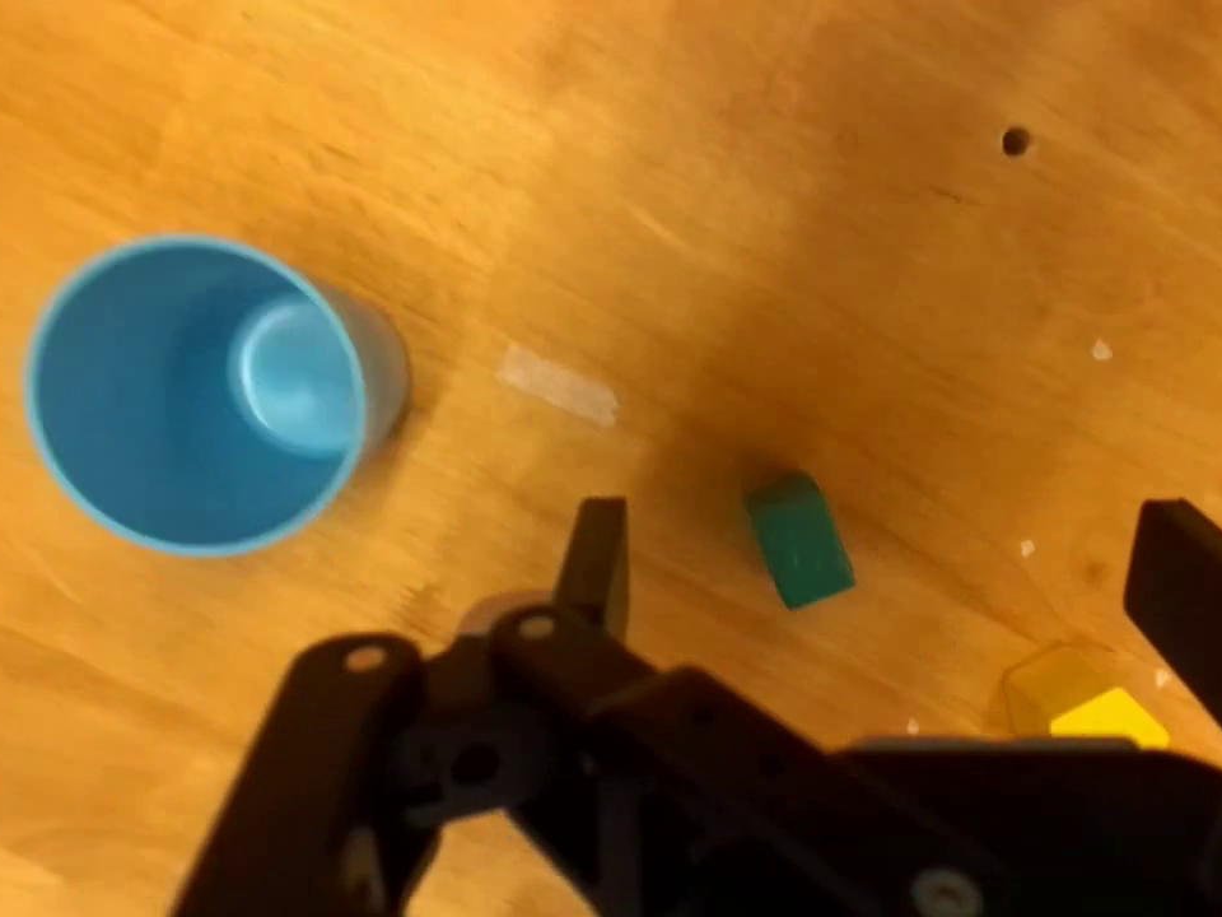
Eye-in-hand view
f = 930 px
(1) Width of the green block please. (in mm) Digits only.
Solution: 24
